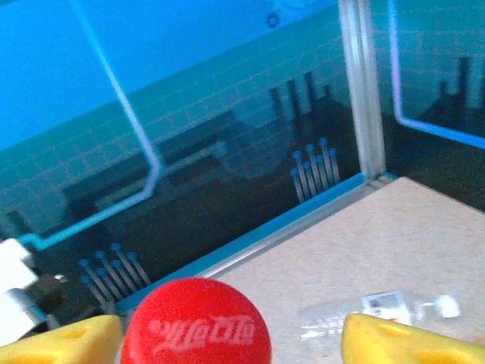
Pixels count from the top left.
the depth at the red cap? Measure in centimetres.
About 7.8 cm.
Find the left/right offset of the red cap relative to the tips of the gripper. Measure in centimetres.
Left: 0.8 cm.
